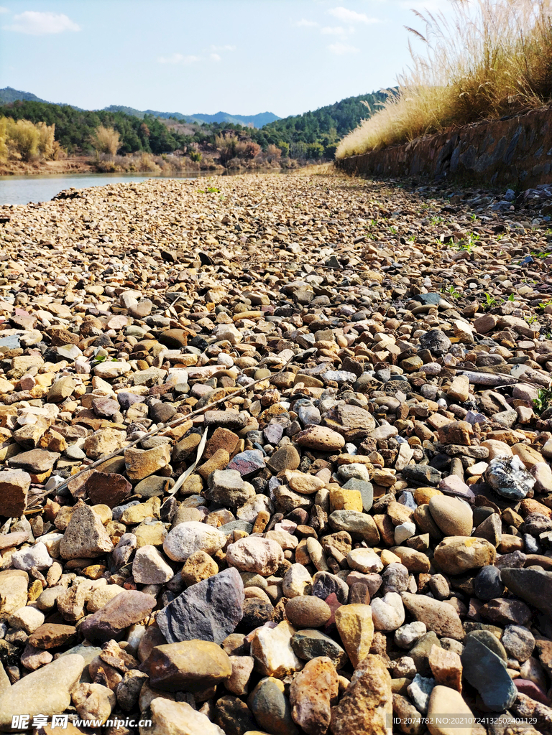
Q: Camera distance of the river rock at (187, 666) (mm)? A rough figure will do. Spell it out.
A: four hundred twenty-three millimetres
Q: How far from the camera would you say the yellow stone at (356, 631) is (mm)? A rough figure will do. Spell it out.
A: four hundred sixty-one millimetres
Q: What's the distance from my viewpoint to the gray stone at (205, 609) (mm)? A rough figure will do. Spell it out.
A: four hundred eighty-one millimetres
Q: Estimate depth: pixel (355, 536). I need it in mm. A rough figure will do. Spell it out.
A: five hundred seventy-seven millimetres
